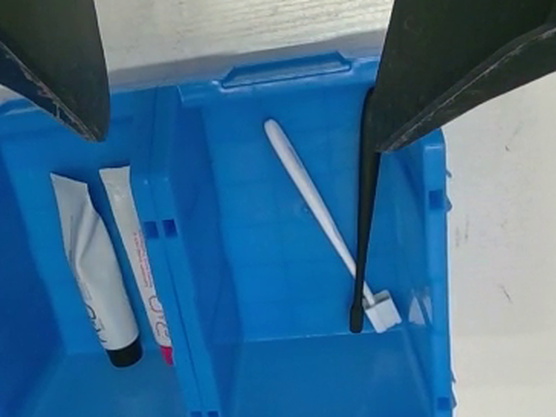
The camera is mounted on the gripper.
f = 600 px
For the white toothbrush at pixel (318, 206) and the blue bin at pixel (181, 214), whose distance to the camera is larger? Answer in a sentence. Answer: Looking at the white toothbrush at pixel (318, 206) and the blue bin at pixel (181, 214), the one further back is the white toothbrush.
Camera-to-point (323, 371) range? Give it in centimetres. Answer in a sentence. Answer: Point (323, 371) sits 43.6cm from the camera.
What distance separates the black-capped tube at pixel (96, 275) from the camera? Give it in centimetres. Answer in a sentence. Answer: The black-capped tube at pixel (96, 275) lies at roughly 42.8cm from the camera.
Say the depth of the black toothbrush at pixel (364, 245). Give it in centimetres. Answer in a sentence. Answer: The z-distance from the camera to the black toothbrush at pixel (364, 245) is 42.7cm.
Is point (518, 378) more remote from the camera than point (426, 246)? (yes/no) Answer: Yes.
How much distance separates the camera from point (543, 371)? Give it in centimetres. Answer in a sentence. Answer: From the viewpoint of this photo, point (543, 371) is 49.1cm away.
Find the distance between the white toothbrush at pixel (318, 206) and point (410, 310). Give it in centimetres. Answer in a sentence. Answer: The estimated distance from point (410, 310) to the white toothbrush at pixel (318, 206) is 9.3cm.
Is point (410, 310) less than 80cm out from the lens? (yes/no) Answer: Yes.
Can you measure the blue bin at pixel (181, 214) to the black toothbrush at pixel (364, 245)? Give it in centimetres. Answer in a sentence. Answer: The Euclidean distance from the blue bin at pixel (181, 214) to the black toothbrush at pixel (364, 245) measures 15.3cm.
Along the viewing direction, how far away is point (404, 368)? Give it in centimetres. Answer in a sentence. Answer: Point (404, 368) has a depth from the camera of 42.6cm.
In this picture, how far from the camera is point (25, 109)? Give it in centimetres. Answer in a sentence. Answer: Measured from the camera, point (25, 109) is 36.0cm away.
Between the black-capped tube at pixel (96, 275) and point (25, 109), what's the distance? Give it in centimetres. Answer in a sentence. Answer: The black-capped tube at pixel (96, 275) and point (25, 109) are 13.2cm apart.
